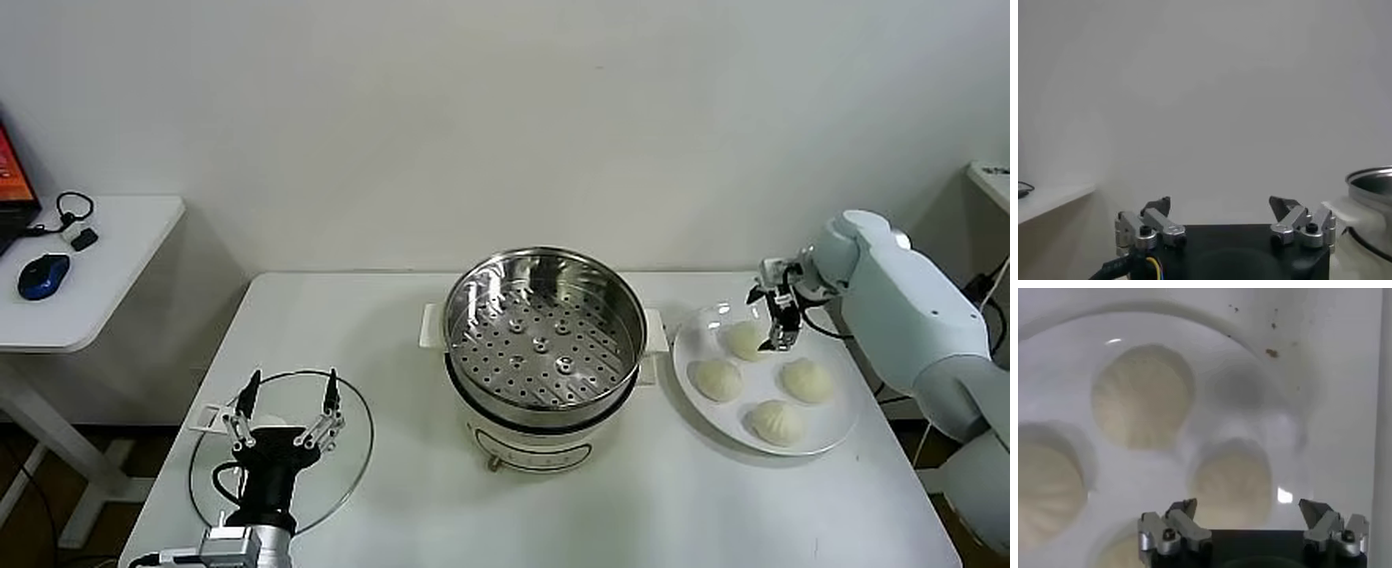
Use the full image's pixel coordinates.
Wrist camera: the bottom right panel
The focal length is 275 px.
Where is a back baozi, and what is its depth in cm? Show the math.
Position in the image: (1233, 481)
Edge pixels: (1190, 490), (1271, 490)
Size in pixels = 1271 - 1190 = 81 px
Physical size ~ 8.4 cm
Distance from the camera = focal length * physical size / size in pixels = 275 * 8.4 / 81 = 28.5 cm
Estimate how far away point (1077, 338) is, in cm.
21.4
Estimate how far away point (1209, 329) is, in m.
0.245
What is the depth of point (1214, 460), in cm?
27.1
